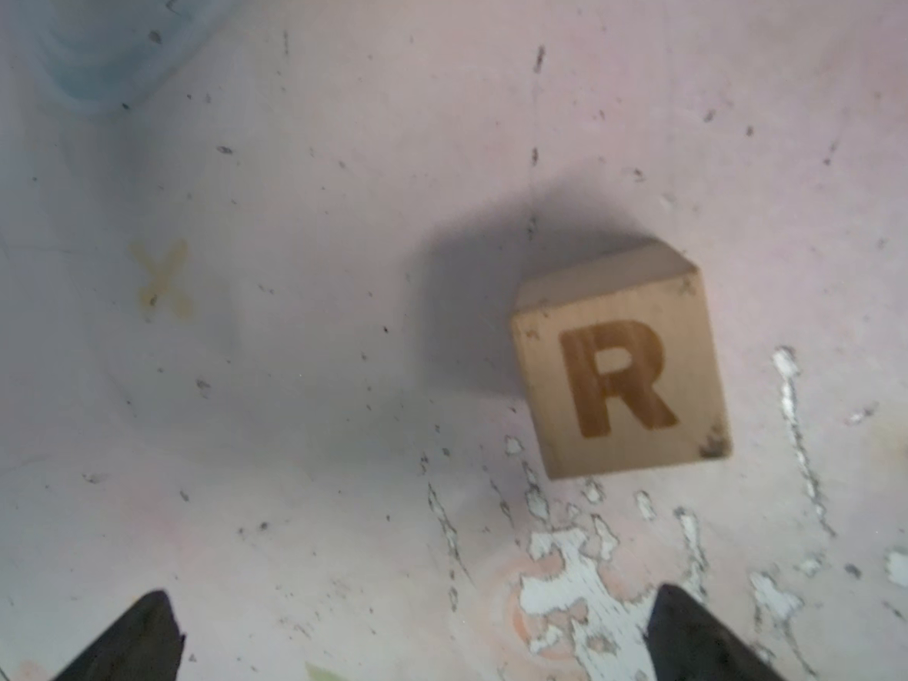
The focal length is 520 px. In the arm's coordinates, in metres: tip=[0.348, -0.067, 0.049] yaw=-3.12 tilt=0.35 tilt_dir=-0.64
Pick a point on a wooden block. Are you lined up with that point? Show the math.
Wooden block: at (609, 325)
Going straight down, the gripper lands at: (453, 475)
Error right in the picture ≈ 0.030 m
Error up in the picture ≈ 0.048 m
Picture right, in the arm's axes = (cos(yaw), sin(yaw)) = (cos(-3.12), sin(-3.12)) = (-1.000, -0.022)
Picture up, in the arm's axes = (-sin(yaw), cos(yaw)) = (0.022, -1.000)
Move = error right · picture right + error up · picture up = 0.030 · (-1.000, -0.022) + 0.048 · (0.022, -1.000) = (-0.029, -0.049) m
Goal = tip + move = (0.348, -0.067) + (-0.029, -0.049) = (0.319, -0.116) m
Distance to move = √((-0.029)² + (-0.049)²) = 0.057 m
Lined up (within 0.02 m)? 0.057 ≥ 0.02, so no
